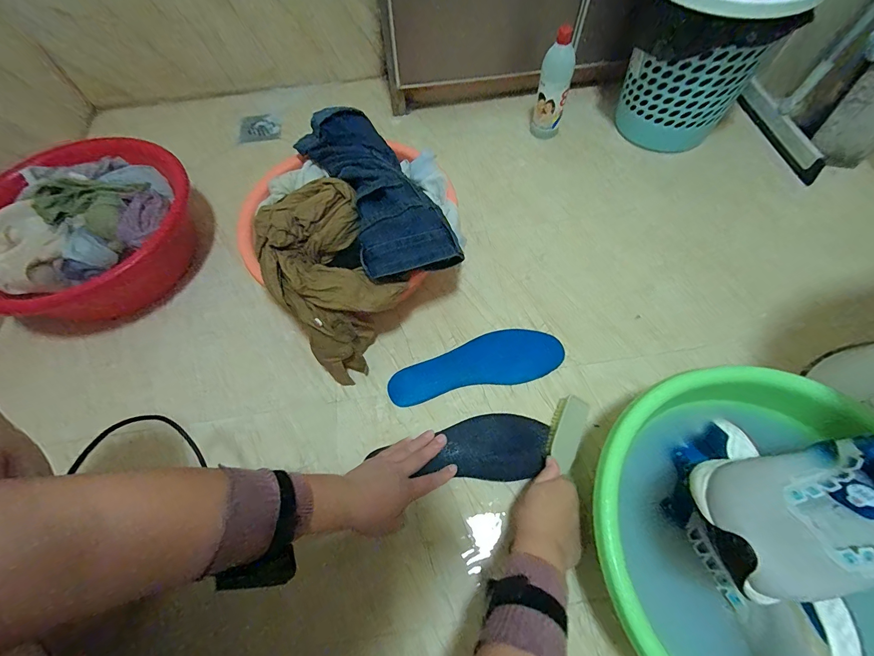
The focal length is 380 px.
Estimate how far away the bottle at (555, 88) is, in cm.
74.9
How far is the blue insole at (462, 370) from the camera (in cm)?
61.3
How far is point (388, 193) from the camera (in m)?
0.53
